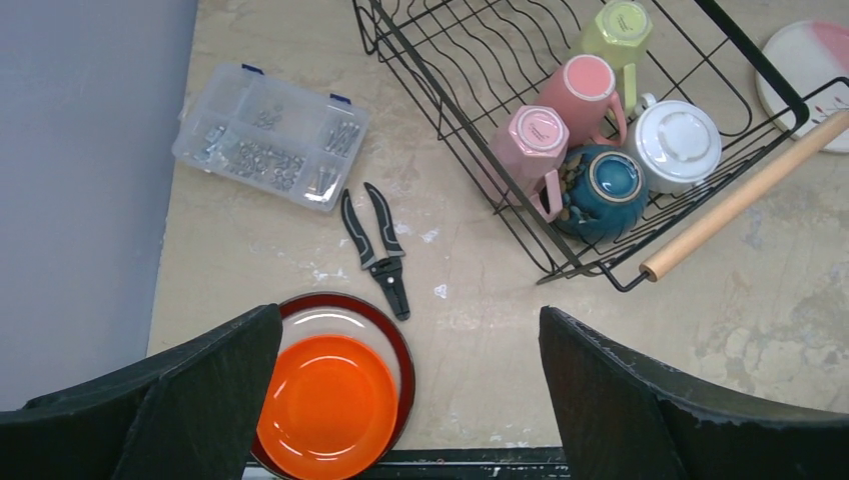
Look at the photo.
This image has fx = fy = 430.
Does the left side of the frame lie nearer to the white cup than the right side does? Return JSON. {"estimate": "no"}
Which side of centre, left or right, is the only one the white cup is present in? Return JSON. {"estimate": "right"}
